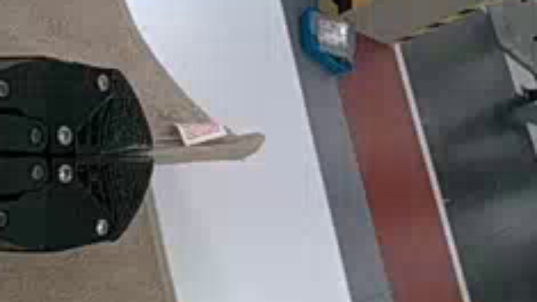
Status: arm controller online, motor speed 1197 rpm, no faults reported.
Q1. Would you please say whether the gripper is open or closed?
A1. It looks closed.

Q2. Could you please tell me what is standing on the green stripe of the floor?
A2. The coloured stripe on the floor is red rather than green, and nothing appears to be standing on it.

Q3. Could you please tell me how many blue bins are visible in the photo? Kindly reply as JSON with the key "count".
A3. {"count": 1}

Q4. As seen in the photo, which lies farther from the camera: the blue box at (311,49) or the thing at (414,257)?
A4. thing at (414,257)

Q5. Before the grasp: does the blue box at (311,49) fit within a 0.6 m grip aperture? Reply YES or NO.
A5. YES

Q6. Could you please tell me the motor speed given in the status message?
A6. 1197 rpm

